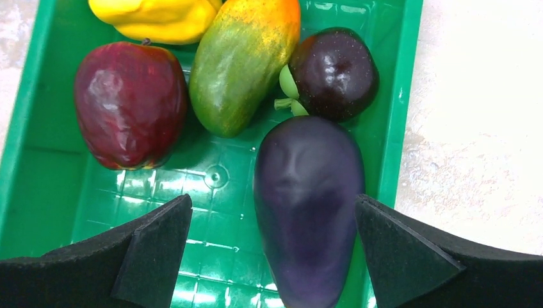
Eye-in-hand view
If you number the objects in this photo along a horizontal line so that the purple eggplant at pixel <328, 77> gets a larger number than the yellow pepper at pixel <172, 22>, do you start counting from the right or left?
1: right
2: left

2

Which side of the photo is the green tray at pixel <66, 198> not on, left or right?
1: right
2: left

1

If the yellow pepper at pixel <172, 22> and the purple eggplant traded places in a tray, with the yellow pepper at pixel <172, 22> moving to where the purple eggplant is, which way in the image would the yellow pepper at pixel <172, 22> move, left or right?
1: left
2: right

2

